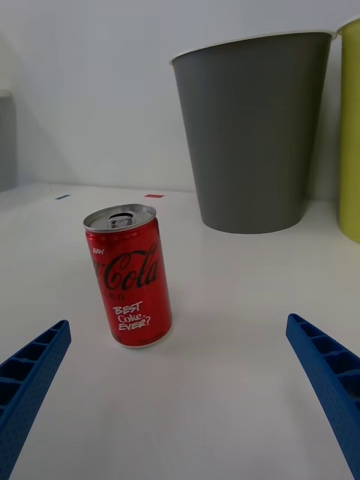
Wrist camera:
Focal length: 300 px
Edge to edge, how wide is the can? A rough figure will do. Reply in plain English.
=> Probably around 0.05 m.
Estimate the camera's range to the can. A rough figure will do. Reply in plain English.
=> It's roughly 0.20 m from the lens.
I need the length of the can. A rough figure will do. Reply in plain English.
=> I'd put the can at 0.11 m.
